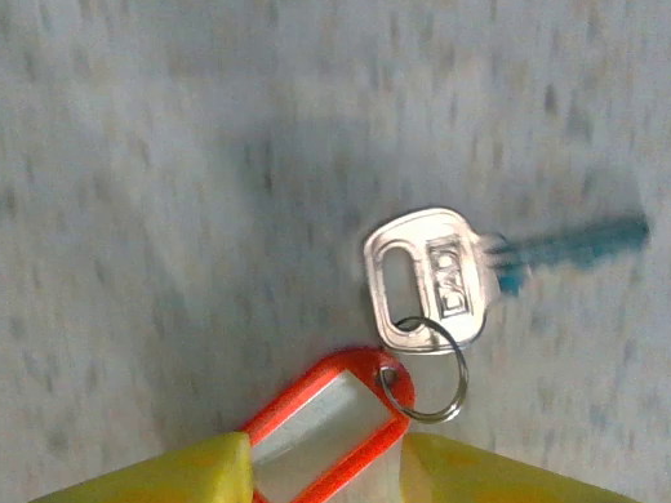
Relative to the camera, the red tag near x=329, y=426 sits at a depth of 3.7 inches.
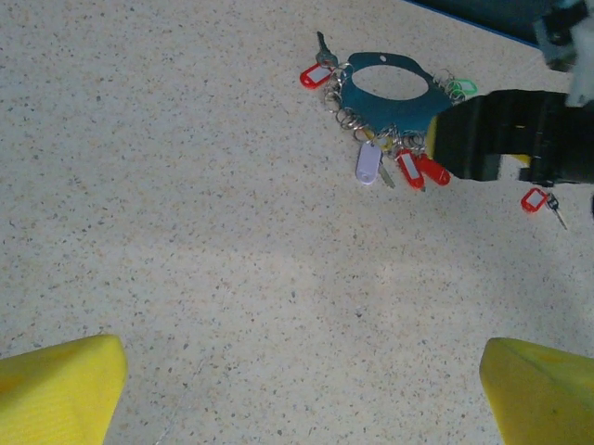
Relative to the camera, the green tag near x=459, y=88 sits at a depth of 18.5 inches.
